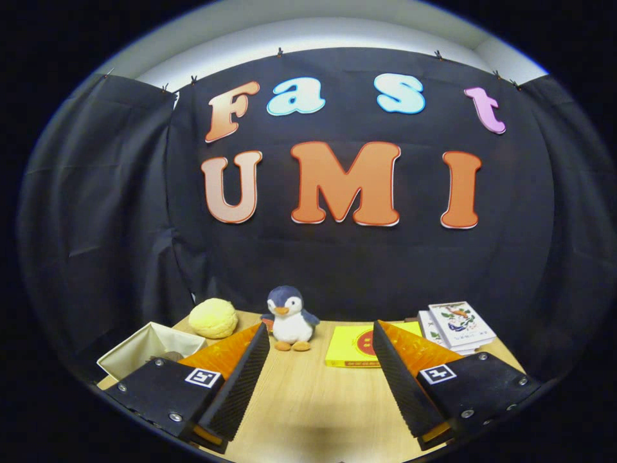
Query: In terms of distance from the camera, does the round yellow plush at (214, 318) exceed the flat yellow box at (353, 348)? Reply YES or NO.
Result: YES.
Query: In terms of distance from the camera, does pixel (228, 379) exceed the plush penguin at (290, 318)? Reply YES or NO.
Result: NO.
Query: In terms of distance from the camera, does pixel (478, 343) exceed pixel (273, 173)? Reply YES or NO.
Result: NO.
Query: In terms of distance from the camera, does pixel (400, 254) exceed pixel (247, 164)? Reply YES or NO.
Result: NO.
Query: If you stretched a string from the round yellow plush at (214, 318) straight to the plush penguin at (290, 318), how long would it be?
Result: 23.7 centimeters.
Query: Tell me the distance from the camera to pixel (335, 265).
Result: 72.5 centimeters.
Query: How far do you reckon pixel (335, 265) is from the flat yellow box at (353, 348)?
Result: 33.6 centimeters.
